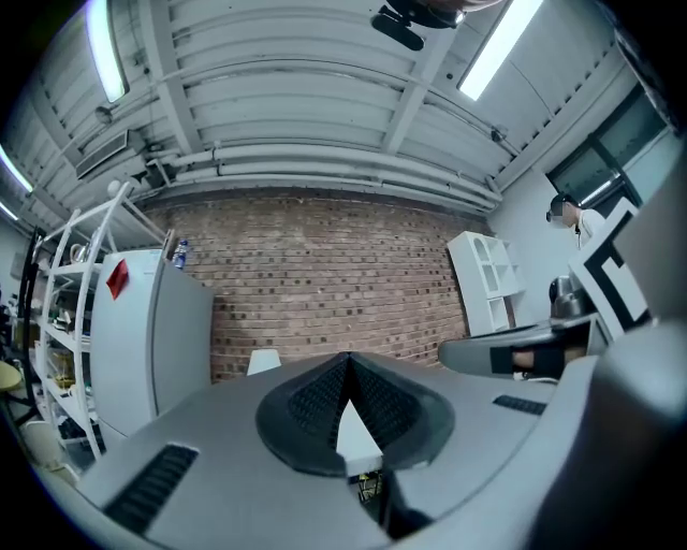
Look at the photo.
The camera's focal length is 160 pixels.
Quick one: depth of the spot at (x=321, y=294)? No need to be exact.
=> approx. 116cm
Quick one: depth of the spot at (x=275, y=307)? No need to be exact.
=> approx. 106cm
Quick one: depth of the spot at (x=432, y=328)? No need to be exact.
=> approx. 124cm
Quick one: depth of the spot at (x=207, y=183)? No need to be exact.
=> approx. 128cm
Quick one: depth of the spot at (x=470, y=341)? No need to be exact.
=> approx. 11cm
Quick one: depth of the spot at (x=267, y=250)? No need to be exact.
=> approx. 119cm
